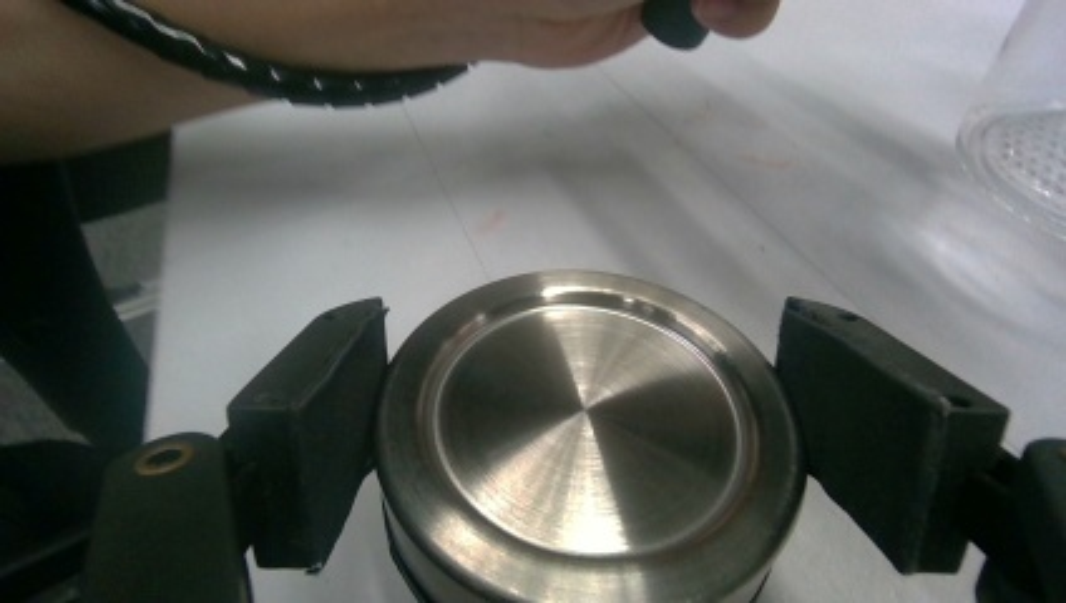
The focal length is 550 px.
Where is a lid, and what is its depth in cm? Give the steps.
Position in the image: (589, 420)
Edge pixels: (378, 437), (795, 437)
Span in the image = 795 - 378 = 417 px
Real span: about 6.2 cm
Distance from the camera = focal length * real span / span in the image = 550 * 6.2 / 417 = 8.2 cm
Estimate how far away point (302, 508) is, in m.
0.066
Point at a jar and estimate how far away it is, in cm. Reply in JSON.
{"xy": [1027, 139], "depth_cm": 19.3}
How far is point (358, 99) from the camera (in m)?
0.175
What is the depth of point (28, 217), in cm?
29.9
